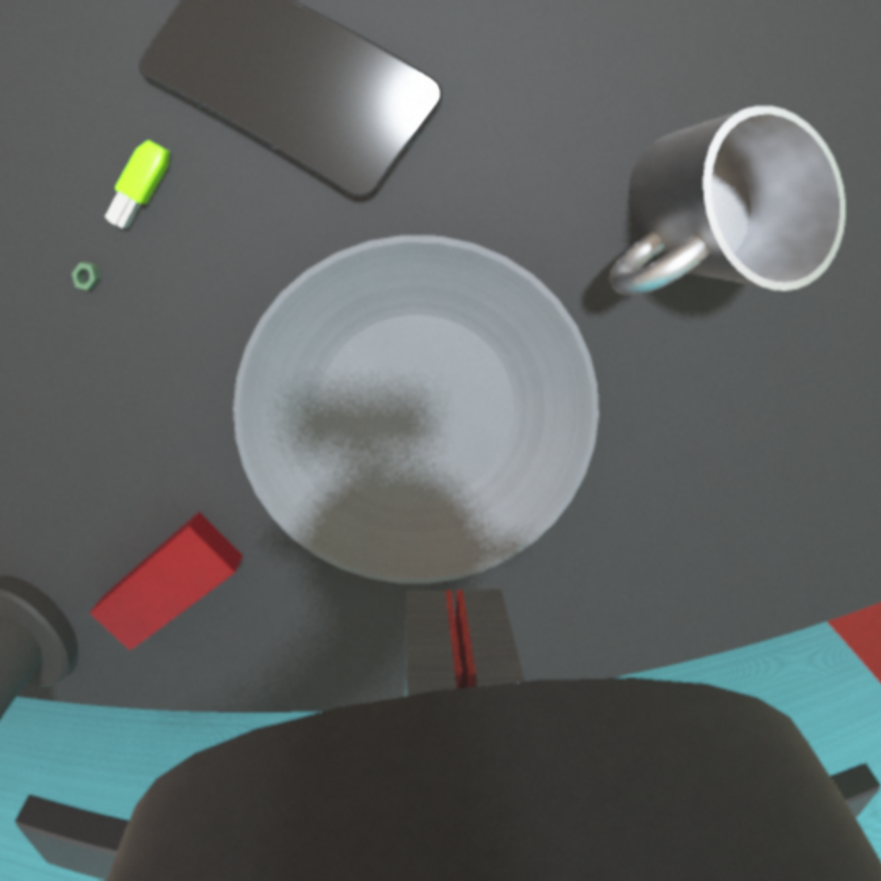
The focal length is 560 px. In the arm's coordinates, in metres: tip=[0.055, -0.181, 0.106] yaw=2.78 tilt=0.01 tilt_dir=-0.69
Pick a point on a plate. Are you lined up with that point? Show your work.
Plate: at (416, 408)
Spot straight below the gripper: (423, 390)
Gap right in the picture ≈ -0.004 m
Gap up in the picture ≈ -0.009 m
Picture right, in the arm's axes = (cos(yaw), sin(yaw)) = (cos(2.78), sin(2.78)) = (-0.935, 0.354)
Picture up, in the arm's axes = (-sin(yaw), cos(yaw)) = (-0.354, -0.935)
Move = gap right · picture right + gap up · picture up = -0.004 · (-0.935, 0.354) + (-0.009) · (-0.354, -0.935) = (0.007, 0.007) m
New position = tip + move = (0.055, -0.181) + (0.007, 0.007) = (0.062, -0.174) m
Distance to move = √(0.007² + 0.007²) = 0.010 m
Lined up (within 0.02 m)? 0.010 < 0.02, so yes
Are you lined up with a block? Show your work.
Block: at (167, 581)
Spot straight below the gripper: (423, 390)
Gap right in the picture ≈ -0.144 m
Gap up in the picture ≈ -0.107 m
Picture right, in the arm's axes = (cos(yaw), sin(yaw)) = (cos(2.78), sin(2.78)) = (-0.935, 0.354)
Picture up, in the arm's axes = (-sin(yaw), cos(yaw)) = (-0.354, -0.935)
Move = gap right · picture right + gap up · picture up = -0.144 · (-0.935, 0.354) + (-0.107) · (-0.354, -0.935) = (0.173, 0.049) m
New position = tip + move = (0.055, -0.181) + (0.173, 0.049) = (0.228, -0.132) m
Distance to move = √(0.173² + 0.049²) = 0.180 m
Lined up (within 0.02 m)? 0.180 ≥ 0.02, so no
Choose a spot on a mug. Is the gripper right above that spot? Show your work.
Mug: at (752, 198)
Spot straight below the gripper: (423, 390)
Gap right in the picture ≈ 0.168 m
Gap up in the picture ≈ 0.109 m
Picture right, in the arm's axes = (cos(yaw), sin(yaw)) = (cos(2.78), sin(2.78)) = (-0.935, 0.354)
Picture up, in the arm's axes = (-sin(yaw), cos(yaw)) = (-0.354, -0.935)
Move = gap right · picture right + gap up · picture up = 0.168 · (-0.935, 0.354) + 0.109 · (-0.354, -0.935) = (-0.196, -0.042) m
New position = tip + move = (0.055, -0.181) + (-0.196, -0.042) = (-0.141, -0.223) m
Distance to move = √((-0.196)² + (-0.042)²) = 0.200 m
Lined up (within 0.02 m)? 0.200 ≥ 0.02, so no
